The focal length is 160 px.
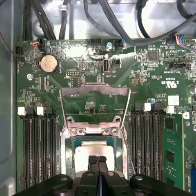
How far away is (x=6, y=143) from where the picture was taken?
16.6cm

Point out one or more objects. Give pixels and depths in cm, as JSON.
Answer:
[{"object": "pale silver square cpu", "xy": [81, 157], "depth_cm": 17.6}]

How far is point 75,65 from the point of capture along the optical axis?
0.626 ft

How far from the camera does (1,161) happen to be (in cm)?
15.4

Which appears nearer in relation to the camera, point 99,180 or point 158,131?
point 99,180

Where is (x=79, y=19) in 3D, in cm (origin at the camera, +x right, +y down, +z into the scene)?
(-2.4, -10.2, 20.9)

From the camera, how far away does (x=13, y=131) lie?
17.8 centimetres

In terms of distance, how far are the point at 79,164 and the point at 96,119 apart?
5.3 cm

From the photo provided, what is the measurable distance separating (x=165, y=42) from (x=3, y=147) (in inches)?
8.52

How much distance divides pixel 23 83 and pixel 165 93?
0.17 m

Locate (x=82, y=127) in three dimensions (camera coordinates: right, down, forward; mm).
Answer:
(-18, 33, 182)

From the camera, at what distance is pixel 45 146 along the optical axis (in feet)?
0.60

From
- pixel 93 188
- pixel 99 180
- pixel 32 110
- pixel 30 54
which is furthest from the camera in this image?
pixel 30 54

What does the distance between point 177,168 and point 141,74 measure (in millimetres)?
105

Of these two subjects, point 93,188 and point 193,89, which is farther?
point 193,89

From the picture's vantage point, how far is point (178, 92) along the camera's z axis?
0.641ft

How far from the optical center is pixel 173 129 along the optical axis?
0.555 ft

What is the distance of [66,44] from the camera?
0.629ft
